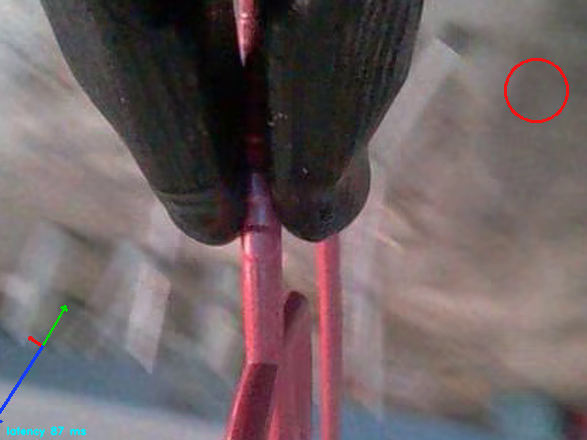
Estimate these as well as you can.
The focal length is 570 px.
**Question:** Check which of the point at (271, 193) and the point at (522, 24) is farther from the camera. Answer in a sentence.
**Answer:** The point at (522, 24) is more distant.

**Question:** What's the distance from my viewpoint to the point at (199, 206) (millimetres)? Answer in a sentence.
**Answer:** I'd estimate 81 mm.

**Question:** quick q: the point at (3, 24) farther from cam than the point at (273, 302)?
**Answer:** yes

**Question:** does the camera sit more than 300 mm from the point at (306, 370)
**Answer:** no

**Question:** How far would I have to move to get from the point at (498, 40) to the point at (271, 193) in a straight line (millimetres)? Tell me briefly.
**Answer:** Estimated: 930 mm.

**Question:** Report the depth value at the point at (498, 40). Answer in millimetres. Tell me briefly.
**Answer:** About 911 mm from the camera.

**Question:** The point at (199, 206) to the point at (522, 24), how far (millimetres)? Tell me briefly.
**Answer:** Around 936 mm, point to point.

